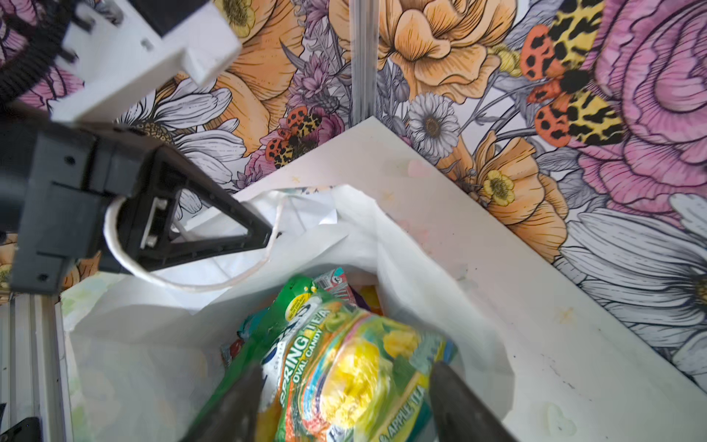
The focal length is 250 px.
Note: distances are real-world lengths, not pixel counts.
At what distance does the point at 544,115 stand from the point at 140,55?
0.41 meters

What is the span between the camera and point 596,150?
0.965 feet

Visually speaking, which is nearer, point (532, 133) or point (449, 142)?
point (532, 133)

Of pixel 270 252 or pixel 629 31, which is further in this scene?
pixel 629 31

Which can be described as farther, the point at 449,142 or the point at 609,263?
the point at 449,142

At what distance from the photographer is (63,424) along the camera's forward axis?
1.121 feet

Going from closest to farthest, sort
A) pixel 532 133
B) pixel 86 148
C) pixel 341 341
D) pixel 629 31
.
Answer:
pixel 86 148 < pixel 341 341 < pixel 629 31 < pixel 532 133

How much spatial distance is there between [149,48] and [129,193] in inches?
2.54

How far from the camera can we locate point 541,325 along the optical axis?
363 mm

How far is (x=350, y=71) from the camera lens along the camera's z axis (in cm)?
54.1

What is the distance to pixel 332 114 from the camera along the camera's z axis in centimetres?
59.1

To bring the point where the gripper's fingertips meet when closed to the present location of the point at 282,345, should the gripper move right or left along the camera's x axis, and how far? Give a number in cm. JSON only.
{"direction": "left", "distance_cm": 4.7}

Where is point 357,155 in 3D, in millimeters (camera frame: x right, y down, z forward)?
(25, -160, 545)

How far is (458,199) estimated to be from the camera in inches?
18.69

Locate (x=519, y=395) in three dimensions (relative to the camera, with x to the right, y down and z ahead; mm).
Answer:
(228, 198, 325)

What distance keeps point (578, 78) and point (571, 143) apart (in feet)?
0.23

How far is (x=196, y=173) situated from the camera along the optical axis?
0.14 m

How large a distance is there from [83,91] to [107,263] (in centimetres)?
7.2

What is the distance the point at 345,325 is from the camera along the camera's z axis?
0.602 ft

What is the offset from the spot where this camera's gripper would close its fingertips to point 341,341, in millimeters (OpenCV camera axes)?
(-3, 20, 80)

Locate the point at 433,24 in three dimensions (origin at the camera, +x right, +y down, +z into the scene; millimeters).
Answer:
(135, -304, 384)

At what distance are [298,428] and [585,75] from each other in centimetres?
42.1

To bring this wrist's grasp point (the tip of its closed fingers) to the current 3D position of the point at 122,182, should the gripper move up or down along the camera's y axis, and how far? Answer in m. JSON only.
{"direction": "up", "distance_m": 0.070}

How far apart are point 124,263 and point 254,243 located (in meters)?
0.07

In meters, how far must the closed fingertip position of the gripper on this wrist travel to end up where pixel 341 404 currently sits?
0.08

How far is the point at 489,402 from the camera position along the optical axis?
12.2 centimetres

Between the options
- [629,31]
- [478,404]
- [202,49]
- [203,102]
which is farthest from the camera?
[203,102]
